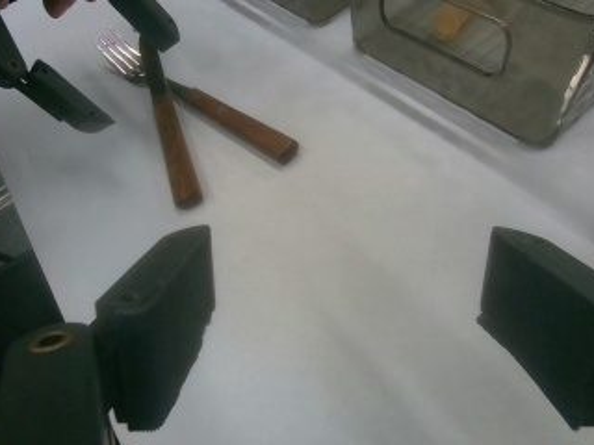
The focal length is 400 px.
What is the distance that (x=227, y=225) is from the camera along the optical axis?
0.739 ft

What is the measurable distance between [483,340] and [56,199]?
0.847ft

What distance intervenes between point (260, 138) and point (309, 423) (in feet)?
0.51

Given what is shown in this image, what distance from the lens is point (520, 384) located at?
0.16 metres

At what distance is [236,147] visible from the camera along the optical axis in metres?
0.26

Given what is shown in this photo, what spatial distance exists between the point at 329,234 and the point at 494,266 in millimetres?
123

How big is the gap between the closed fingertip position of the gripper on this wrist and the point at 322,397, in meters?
0.09

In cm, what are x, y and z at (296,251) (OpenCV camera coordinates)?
(0.0, 1.5, 20.8)

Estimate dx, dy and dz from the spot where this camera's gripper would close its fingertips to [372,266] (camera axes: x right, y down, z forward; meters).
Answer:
(0.024, 0.015, 0.084)

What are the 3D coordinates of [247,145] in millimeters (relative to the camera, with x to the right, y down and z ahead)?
(-31, -48, 254)

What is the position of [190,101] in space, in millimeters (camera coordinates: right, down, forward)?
(-72, -82, 276)

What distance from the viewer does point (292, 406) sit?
0.556ft

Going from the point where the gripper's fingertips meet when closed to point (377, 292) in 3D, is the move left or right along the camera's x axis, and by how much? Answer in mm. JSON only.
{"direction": "right", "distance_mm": 25}

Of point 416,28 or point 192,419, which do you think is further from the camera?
point 416,28

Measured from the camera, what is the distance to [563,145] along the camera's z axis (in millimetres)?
212

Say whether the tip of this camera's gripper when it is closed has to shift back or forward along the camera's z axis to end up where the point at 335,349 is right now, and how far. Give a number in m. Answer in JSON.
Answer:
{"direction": "forward", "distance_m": 0.067}

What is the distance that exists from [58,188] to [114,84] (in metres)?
0.10

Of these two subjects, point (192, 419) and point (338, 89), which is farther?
point (338, 89)

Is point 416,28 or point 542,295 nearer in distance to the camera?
point 542,295

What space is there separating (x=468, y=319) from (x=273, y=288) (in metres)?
0.09

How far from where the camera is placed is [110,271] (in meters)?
0.22

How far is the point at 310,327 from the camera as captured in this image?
186 mm

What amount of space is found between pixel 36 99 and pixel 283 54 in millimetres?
164

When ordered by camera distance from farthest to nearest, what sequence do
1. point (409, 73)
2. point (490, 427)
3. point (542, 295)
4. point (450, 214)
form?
1. point (409, 73)
2. point (450, 214)
3. point (490, 427)
4. point (542, 295)

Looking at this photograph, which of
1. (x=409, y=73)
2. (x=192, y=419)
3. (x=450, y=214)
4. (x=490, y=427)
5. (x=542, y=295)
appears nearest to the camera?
(x=542, y=295)

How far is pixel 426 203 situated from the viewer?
0.685 feet

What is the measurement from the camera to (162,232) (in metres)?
0.23
